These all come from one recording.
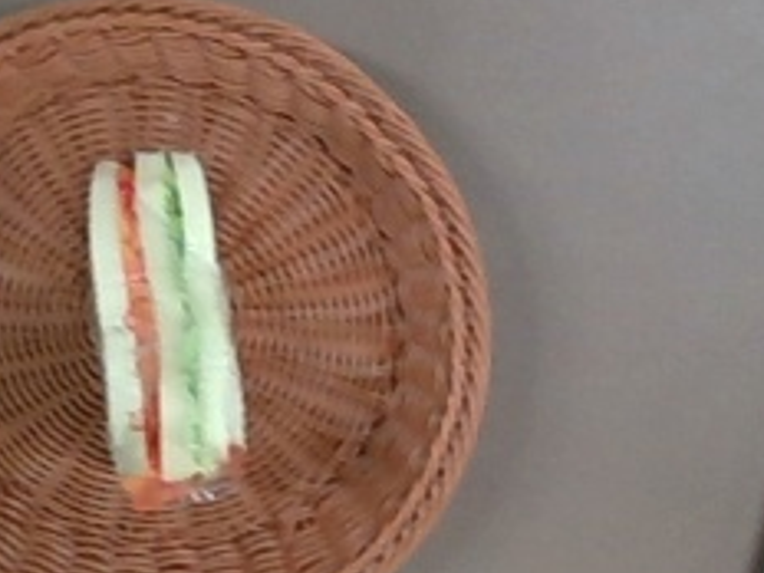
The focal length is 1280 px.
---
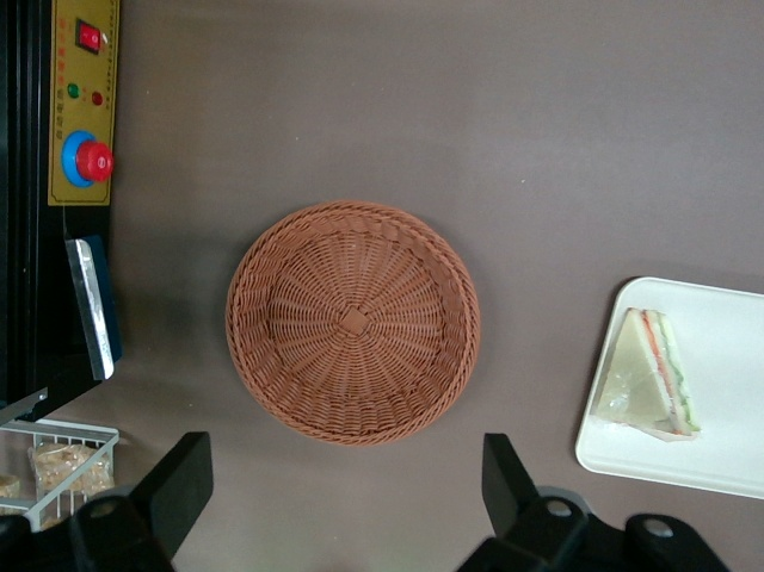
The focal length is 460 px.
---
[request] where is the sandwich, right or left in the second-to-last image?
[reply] left
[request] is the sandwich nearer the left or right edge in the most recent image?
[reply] right
